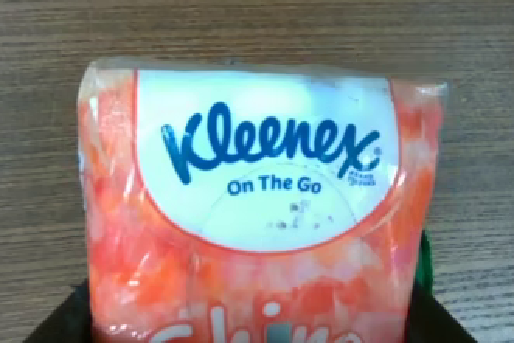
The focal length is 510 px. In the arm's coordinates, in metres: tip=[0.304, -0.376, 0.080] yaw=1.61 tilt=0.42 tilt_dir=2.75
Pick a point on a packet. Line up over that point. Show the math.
Packet: pixel (258, 166)
Where the gripper would land: (256, 298)
Gap right in the image ≈ -0.005 m
Gap up in the image ≈ 0.029 m
Image right, in the arm's axes = (cos(yaw), sin(yaw)) = (cos(1.61), sin(1.61)) = (-0.039, 0.999)
Image up, in the arm's axes = (-sin(yaw), cos(yaw)) = (-0.999, -0.039)
Move = gap right · image right + gap up · image up = -0.005 · (-0.039, 0.999) + 0.029 · (-0.999, -0.039) = (-0.029, -0.006) m
Goal = tip + move = (0.304, -0.376) + (-0.029, -0.006) = (0.275, -0.382) m
Length of the move = √((-0.029)² + (-0.006)²) = 0.030 m
Lined up to begin with (within 0.02 m)? 0.030 ≥ 0.02, so no
